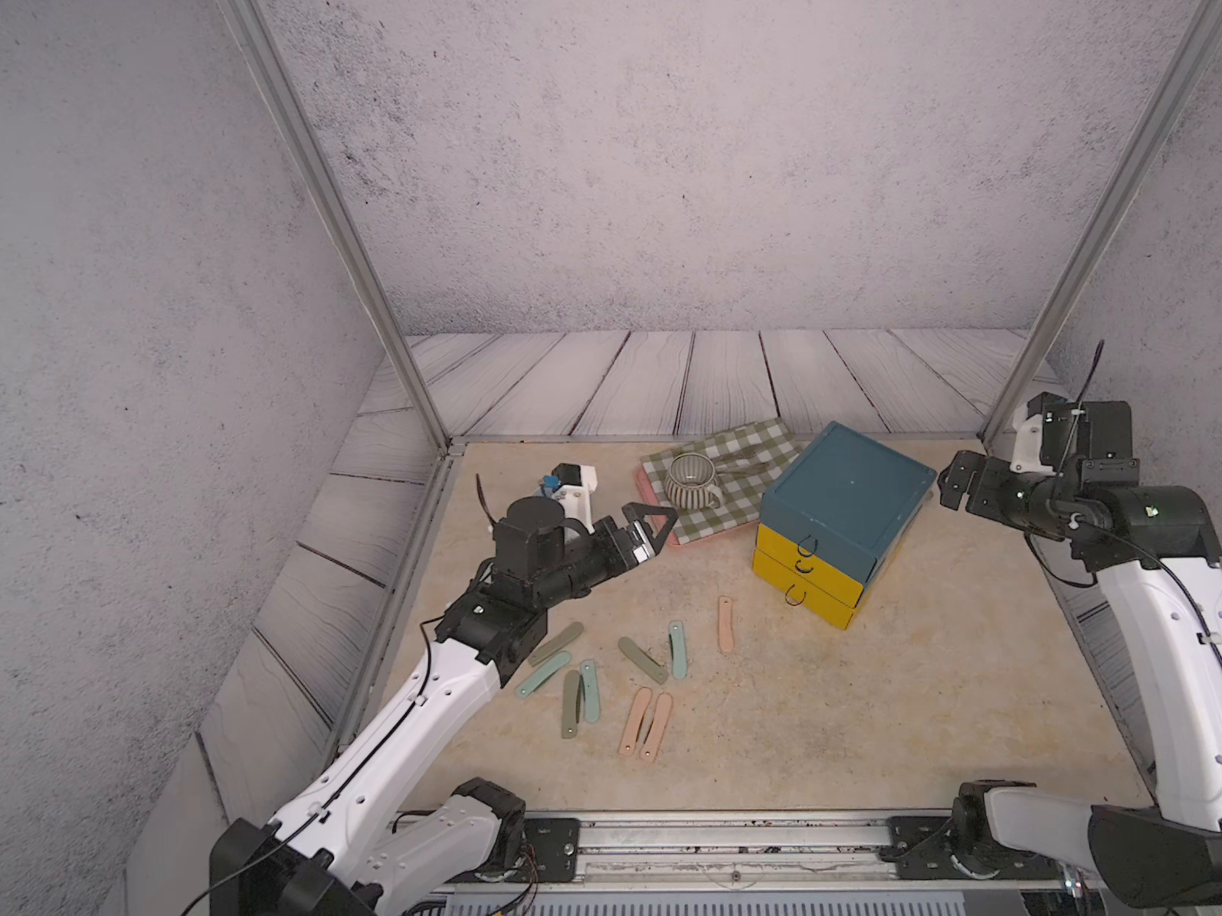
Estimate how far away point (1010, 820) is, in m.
0.611
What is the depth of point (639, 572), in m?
1.026
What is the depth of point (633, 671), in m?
0.908
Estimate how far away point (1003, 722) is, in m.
0.853
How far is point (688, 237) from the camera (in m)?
0.947
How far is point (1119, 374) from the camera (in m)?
0.904
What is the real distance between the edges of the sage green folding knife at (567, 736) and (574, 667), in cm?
10.0
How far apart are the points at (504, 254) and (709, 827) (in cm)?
92.4
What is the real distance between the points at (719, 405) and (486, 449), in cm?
50.4
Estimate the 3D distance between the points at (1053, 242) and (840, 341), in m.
0.367
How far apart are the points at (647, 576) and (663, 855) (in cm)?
41.8
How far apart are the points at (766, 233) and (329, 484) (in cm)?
79.2
